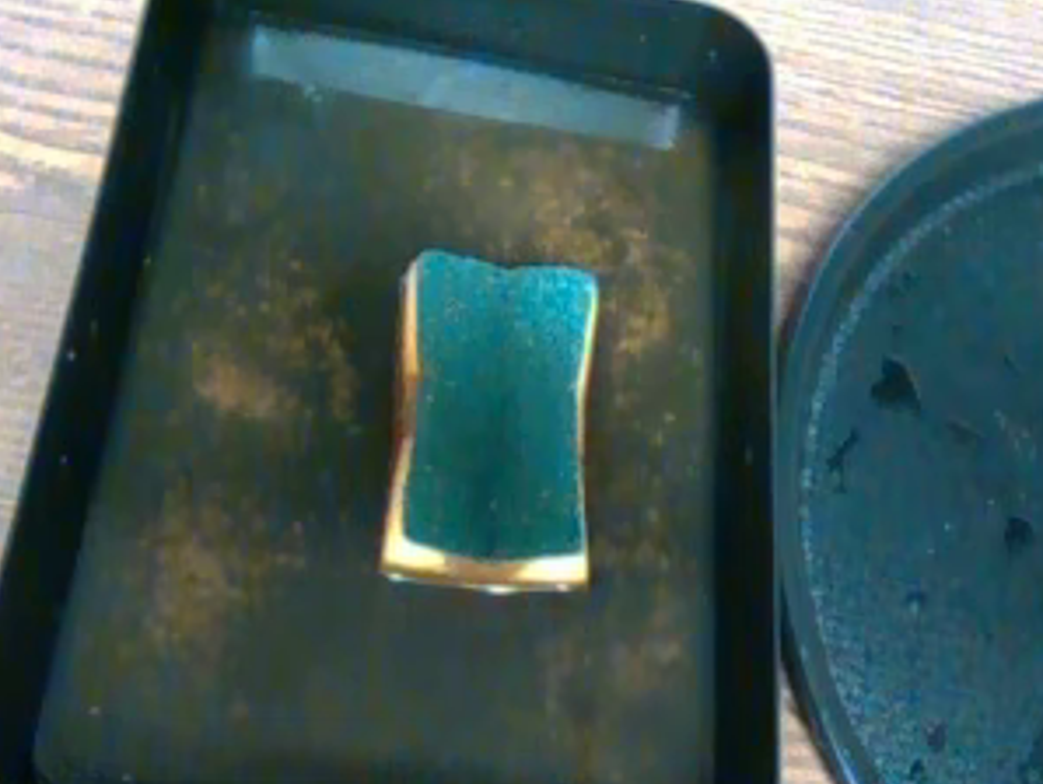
- real length of the sponge @ column 495, row 330?
- Approximately 3.6in
- For a 4.4in opening, is the sponge @ column 495, row 330 narrow enough?
- Yes
- Please report the distance between the lens and the sponge @ column 495, row 330.
- Approximately 12.3in
